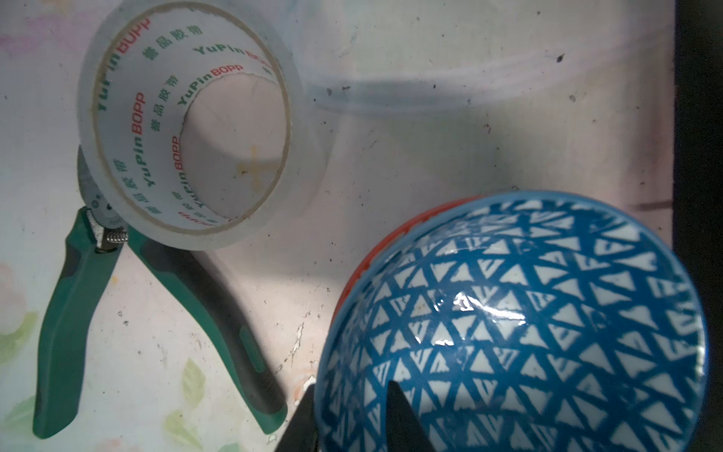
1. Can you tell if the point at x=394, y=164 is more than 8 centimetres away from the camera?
Yes
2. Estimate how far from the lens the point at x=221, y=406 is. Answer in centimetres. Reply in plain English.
The estimated depth of the point at x=221, y=406 from the camera is 16.5 centimetres.
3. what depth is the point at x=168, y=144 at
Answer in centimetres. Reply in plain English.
From the viewpoint of this photo, the point at x=168, y=144 is 13.8 centimetres away.
